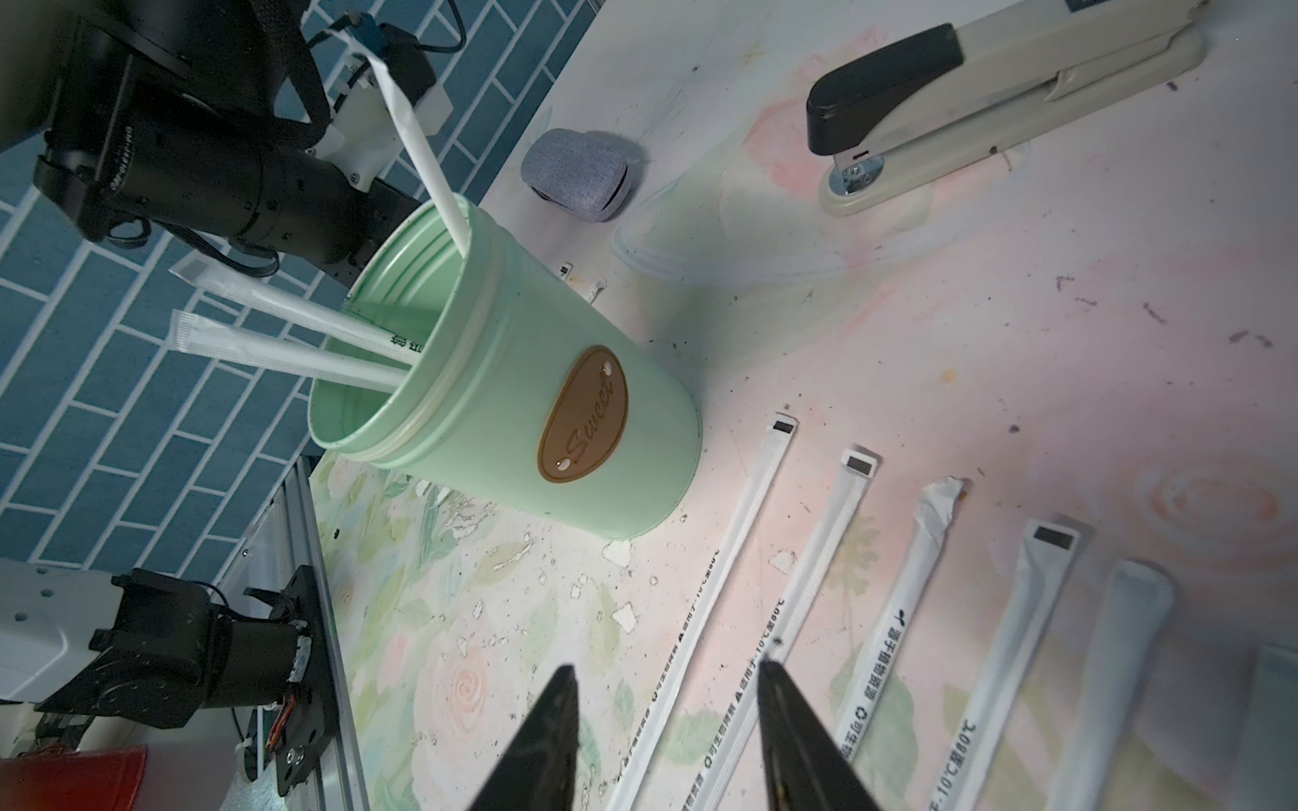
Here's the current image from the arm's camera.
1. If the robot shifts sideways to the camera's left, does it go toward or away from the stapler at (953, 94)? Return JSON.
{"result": "away from"}
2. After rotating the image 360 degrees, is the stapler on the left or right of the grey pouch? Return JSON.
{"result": "right"}
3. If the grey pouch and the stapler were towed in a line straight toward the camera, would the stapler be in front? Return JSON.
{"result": "yes"}
